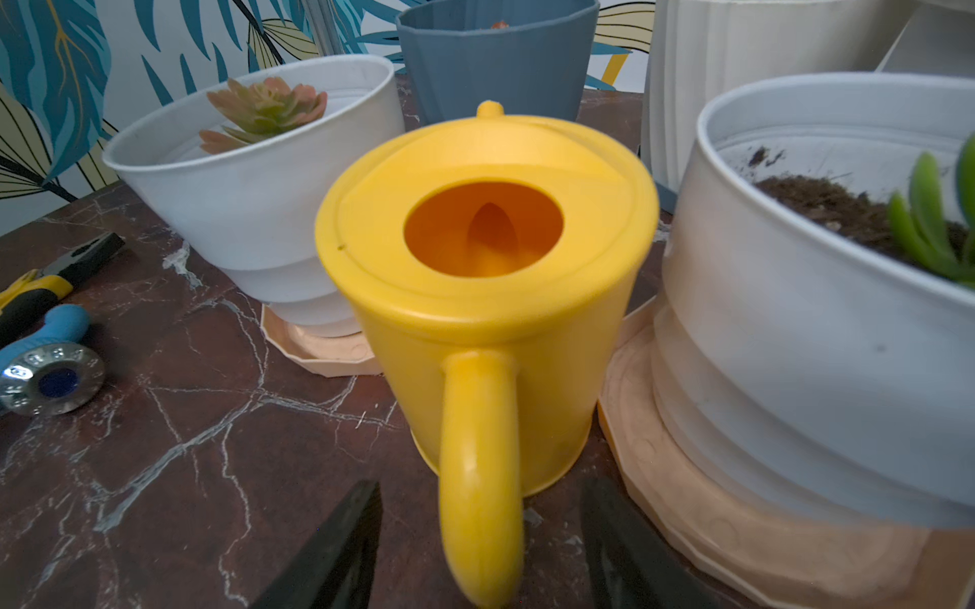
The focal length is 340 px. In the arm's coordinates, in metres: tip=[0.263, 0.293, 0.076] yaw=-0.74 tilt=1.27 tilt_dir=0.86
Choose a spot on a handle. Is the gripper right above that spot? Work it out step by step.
Handle: pixel (477, 474)
Where the gripper would land: (481, 495)
Gap right in the picture ≈ 0.002 m
Gap up in the picture ≈ -0.010 m (measured in the arm's xy plane; from this camera angle, the point appears above the landing spot)
Picture right, in the arm's axes = (cos(yaw), sin(yaw)) = (cos(-0.74), sin(-0.74)) = (0.738, -0.674)
Picture up, in the arm's axes = (-sin(yaw), cos(yaw)) = (0.674, 0.738)
Move = gap right × picture right + gap up × picture up = 0.002 × (0.738, -0.674) + (-0.010) × (0.674, 0.738) = (-0.005, -0.009) m
Goal = tip + move = (0.263, 0.293) + (-0.005, -0.009) = (0.258, 0.284) m
Length of the move = √((-0.005)² + (-0.009)²) = 0.010 m
Lined up (within 0.02 m)? 0.010 < 0.02, so yes
